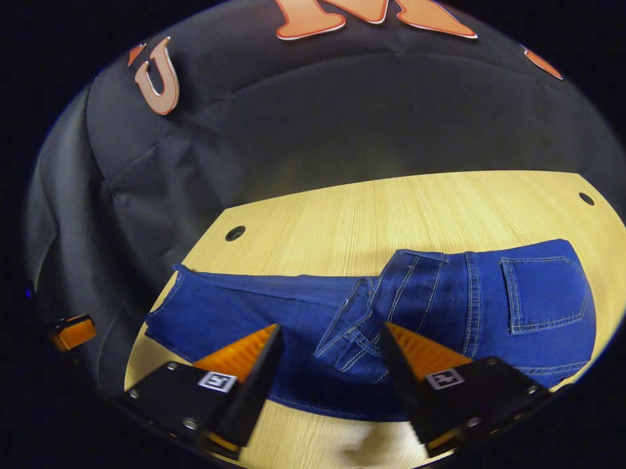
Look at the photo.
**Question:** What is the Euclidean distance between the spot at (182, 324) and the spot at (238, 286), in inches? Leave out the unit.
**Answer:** 4.9

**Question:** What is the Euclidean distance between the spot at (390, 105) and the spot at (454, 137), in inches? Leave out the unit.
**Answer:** 5.8

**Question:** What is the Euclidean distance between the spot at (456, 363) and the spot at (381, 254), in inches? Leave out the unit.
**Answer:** 9.0

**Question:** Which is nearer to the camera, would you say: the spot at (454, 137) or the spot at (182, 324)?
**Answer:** spot at (182, 324)

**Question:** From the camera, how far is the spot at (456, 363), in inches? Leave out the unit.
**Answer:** 2.5

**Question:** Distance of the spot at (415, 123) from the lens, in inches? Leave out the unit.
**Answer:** 12.0

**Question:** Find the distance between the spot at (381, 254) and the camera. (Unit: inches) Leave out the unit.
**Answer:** 11.3

